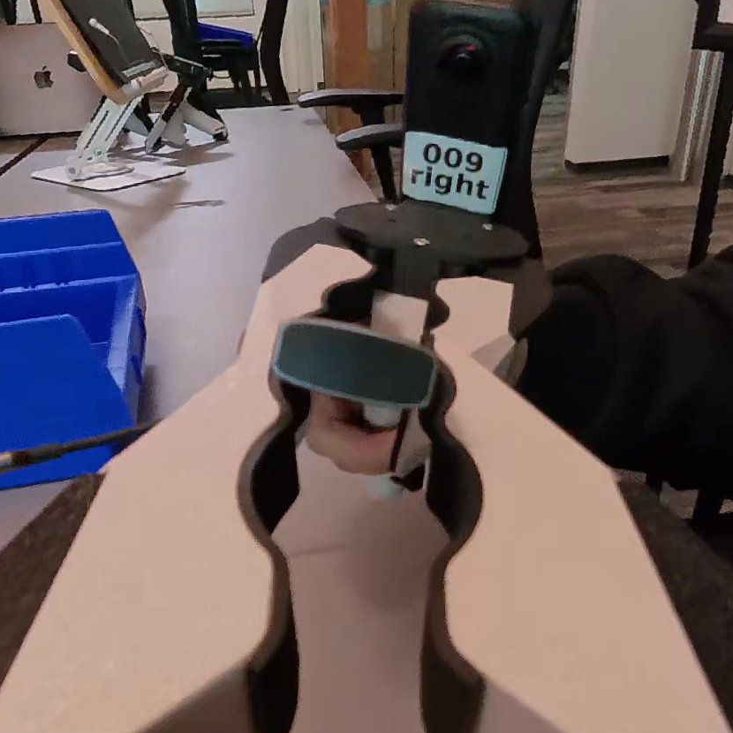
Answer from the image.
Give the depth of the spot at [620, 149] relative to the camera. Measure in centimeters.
414.4 cm.
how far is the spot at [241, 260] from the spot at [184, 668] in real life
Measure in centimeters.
70.4 cm.
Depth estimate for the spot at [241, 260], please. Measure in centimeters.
74.9 cm.
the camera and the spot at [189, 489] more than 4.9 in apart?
No.
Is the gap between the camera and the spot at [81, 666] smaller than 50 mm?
No.
